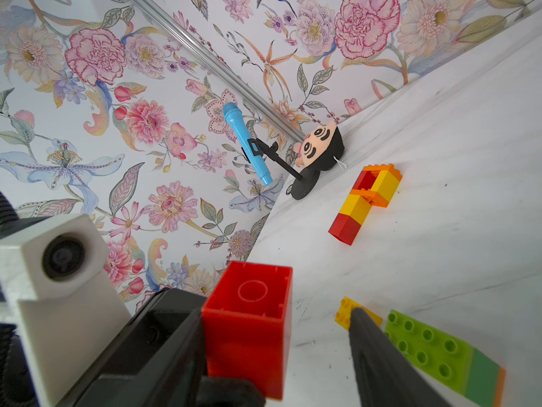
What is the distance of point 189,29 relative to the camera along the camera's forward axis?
750 mm

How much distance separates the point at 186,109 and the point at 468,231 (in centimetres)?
81.4

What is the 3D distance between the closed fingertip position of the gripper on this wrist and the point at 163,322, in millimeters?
77

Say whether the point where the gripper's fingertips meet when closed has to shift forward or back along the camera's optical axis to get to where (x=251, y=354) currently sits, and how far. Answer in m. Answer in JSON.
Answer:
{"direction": "back", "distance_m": 0.017}

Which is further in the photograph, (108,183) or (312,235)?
(108,183)

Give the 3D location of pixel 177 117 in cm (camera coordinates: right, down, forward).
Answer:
(-31.5, -27.1, 77.2)

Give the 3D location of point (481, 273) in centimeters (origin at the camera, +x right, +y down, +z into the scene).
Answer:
(20.7, 6.4, 21.9)

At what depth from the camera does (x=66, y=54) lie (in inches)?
25.73

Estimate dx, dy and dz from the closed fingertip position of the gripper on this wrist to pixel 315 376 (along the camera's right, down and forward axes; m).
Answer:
(0.058, 0.172, 0.219)

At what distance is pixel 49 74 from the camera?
635 mm

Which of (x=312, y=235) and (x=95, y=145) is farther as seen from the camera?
(x=95, y=145)

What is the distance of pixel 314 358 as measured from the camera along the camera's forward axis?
0.332 meters

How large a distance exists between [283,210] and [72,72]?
71.4 cm

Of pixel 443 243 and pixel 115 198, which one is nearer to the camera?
pixel 443 243

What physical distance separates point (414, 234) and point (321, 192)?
0.282 m

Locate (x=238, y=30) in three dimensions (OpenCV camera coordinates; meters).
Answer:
(-0.093, -0.471, 0.651)

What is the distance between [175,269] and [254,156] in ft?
1.425

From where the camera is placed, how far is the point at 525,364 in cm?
17.1

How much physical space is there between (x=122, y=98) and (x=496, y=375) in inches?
36.61

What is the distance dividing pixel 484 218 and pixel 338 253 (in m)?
0.207

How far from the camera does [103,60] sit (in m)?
0.691

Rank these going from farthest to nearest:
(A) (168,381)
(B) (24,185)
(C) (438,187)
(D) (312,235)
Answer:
(B) (24,185) → (D) (312,235) → (C) (438,187) → (A) (168,381)

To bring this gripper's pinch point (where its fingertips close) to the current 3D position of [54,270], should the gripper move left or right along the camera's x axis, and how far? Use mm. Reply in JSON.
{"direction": "left", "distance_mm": 96}

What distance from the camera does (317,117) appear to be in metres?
0.783

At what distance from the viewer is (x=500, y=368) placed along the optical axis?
174 millimetres

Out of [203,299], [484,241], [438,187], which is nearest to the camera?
[203,299]

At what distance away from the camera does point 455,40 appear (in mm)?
421
